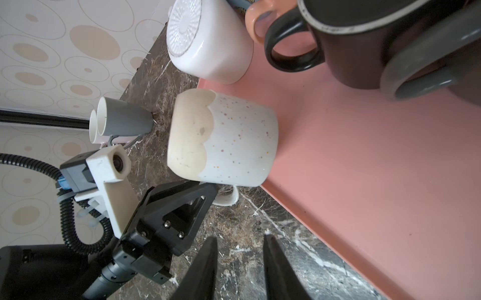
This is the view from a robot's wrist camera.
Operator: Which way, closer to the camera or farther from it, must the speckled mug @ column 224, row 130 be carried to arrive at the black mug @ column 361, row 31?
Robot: closer
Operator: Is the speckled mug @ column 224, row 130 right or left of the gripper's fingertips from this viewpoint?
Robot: left
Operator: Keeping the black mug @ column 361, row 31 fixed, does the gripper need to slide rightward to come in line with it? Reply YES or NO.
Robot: YES
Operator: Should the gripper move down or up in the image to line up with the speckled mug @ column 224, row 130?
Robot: up
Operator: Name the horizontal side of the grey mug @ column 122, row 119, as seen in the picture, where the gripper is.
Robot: right
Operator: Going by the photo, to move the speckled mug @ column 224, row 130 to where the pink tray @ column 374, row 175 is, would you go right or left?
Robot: right
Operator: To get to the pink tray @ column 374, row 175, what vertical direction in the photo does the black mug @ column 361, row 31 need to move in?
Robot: down
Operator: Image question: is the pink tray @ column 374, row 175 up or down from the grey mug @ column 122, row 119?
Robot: down
